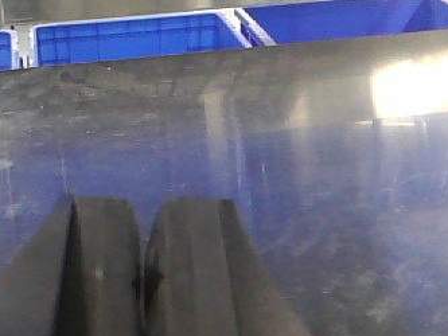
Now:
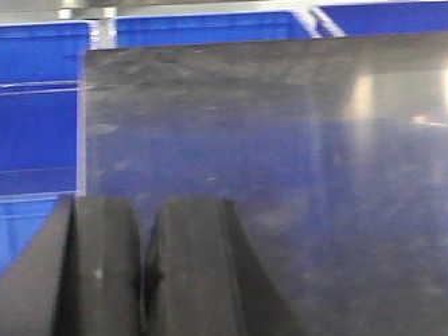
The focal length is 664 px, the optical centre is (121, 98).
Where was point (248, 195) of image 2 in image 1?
hidden
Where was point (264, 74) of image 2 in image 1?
[179, 93]
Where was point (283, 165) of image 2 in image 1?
hidden
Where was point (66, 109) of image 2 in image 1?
out of view
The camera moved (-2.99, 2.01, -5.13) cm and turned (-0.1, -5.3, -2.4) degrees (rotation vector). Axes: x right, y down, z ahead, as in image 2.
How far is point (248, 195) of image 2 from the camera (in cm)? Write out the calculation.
Match in image 1: hidden, so can't triangulate
Depth ≈ 45.4 cm
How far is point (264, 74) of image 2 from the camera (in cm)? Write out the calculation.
Match in image 1: (179, 93)
Lens distortion: small
With the camera's turn undone = (179, 93) rotated by (0.1, 5.3, 2.4) degrees = (242, 96)
Disparity in x = 242 - 264 = -22 px
Pixels from centre = 242 - 121 = 121 px
Depth = (focal length × move right - pixels from centre × move ahead) / disparity = (664 × (-2.99) - 121 × (-5.13)) / (-22) = (-1985.36 - (-620.73)) / (-22) = -1364.63 / (-22) = 62.0 cm
